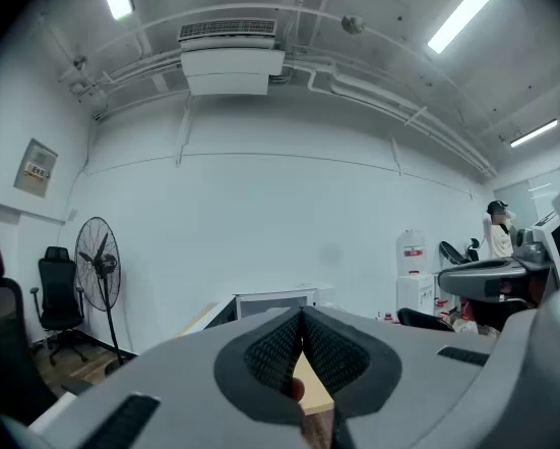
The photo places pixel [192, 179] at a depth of 1.34 m.
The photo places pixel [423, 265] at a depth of 1.14 m.
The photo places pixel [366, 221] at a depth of 1.44 m.
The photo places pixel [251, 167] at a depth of 1.42 m.
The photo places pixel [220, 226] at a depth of 1.28 m.
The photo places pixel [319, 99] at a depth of 1.74 m.
